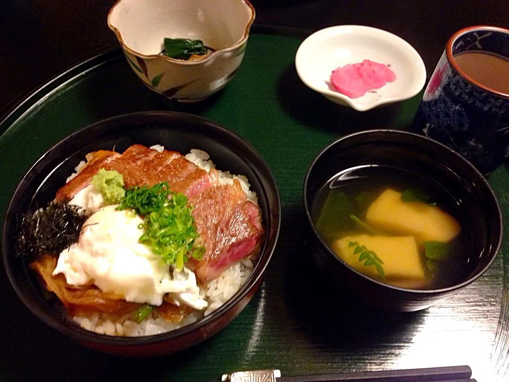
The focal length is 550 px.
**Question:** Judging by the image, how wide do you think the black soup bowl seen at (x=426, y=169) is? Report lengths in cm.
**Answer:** 11.1 cm.

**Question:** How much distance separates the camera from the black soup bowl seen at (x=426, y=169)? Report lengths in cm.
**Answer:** 31.7 cm.

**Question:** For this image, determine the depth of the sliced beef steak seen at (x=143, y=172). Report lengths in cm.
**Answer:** 31.2 cm.

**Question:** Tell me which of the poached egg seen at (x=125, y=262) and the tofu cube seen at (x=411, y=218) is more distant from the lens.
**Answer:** The tofu cube.

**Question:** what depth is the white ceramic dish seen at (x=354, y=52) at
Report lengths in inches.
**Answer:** 17.0 in.

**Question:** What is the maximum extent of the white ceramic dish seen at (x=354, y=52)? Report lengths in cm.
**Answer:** 9.8 cm.

